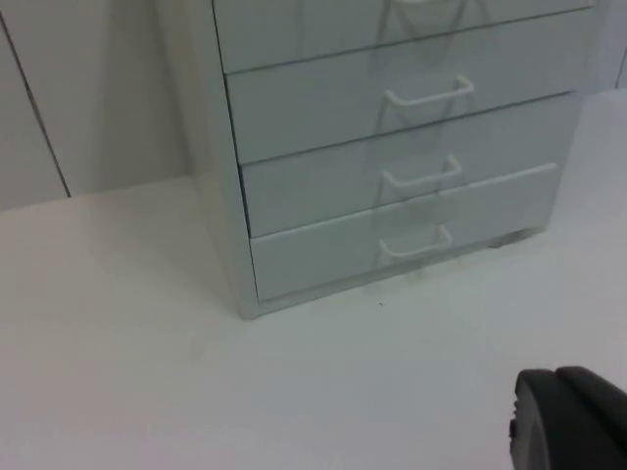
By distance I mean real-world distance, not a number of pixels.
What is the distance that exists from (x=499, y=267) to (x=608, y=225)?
148 mm

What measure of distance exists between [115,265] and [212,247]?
10.4 cm

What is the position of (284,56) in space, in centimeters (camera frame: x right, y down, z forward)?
(-2.3, -13.3, 42.2)

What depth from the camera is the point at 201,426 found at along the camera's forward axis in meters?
0.49

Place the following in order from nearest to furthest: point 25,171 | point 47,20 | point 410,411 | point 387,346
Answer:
point 410,411, point 387,346, point 47,20, point 25,171

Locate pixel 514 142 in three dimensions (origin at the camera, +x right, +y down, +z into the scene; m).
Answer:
(0.182, -0.095, 0.558)

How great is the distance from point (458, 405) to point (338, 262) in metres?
0.17

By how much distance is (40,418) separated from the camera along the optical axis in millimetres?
499

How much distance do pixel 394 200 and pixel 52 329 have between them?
1.134 feet

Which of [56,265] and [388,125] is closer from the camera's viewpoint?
[388,125]

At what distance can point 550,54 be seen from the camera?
507 millimetres

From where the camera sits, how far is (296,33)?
0.41 meters

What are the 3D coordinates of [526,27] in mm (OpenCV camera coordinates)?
(166, -173, 481)

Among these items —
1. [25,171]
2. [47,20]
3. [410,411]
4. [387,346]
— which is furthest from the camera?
[25,171]

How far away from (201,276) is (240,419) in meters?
0.18

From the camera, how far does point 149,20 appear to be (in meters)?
0.65

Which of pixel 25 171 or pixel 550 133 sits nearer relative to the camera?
pixel 550 133

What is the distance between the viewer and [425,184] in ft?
1.80

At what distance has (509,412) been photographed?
19.13 inches

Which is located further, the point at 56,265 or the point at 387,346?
the point at 56,265

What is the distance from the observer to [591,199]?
707 mm

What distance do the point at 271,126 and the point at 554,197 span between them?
0.33 m

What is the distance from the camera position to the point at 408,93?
0.48 m
